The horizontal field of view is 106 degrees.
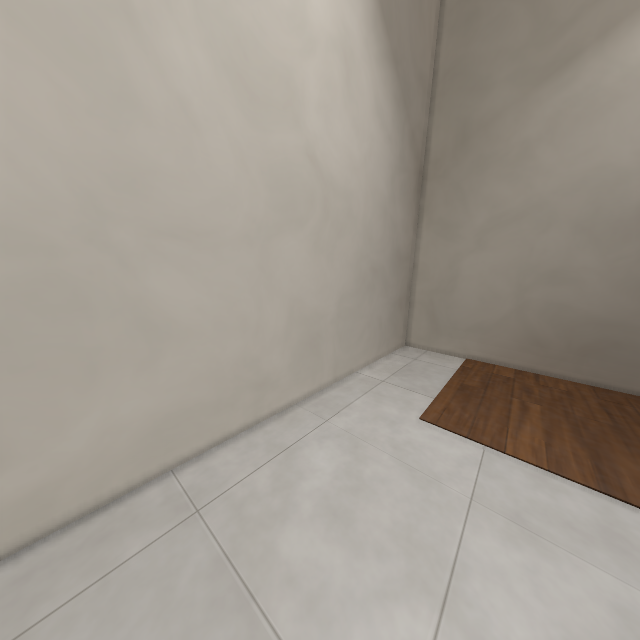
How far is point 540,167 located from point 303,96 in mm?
1558

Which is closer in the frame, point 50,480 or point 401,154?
point 50,480

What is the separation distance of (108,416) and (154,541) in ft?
1.064

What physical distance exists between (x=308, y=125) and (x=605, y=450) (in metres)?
1.733

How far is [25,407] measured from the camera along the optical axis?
0.514 m

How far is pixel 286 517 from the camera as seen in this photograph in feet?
2.070

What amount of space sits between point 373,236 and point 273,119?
0.844 meters

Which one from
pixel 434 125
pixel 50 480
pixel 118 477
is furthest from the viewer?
pixel 434 125

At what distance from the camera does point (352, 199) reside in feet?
4.205

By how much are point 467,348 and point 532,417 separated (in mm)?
829

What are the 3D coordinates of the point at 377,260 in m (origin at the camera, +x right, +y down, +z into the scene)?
(0.385, -0.398, 1.588)

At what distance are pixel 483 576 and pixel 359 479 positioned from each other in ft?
1.100

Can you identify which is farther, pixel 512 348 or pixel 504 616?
pixel 512 348

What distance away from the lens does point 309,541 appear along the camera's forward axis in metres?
0.576

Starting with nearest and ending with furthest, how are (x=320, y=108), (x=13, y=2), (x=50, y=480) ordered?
1. (x=13, y=2)
2. (x=50, y=480)
3. (x=320, y=108)

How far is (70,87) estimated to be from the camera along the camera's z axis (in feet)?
1.627

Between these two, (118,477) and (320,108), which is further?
(320,108)

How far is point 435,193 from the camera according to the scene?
6.221 feet

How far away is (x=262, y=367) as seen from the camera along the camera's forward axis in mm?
988

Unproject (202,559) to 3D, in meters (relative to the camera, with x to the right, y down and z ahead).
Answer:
(-0.264, 0.539, 0.534)

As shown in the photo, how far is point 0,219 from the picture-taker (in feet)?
1.494

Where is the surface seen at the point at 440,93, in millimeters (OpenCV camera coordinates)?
(909, -1709, 1790)

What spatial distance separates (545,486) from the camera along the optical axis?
29.54 inches
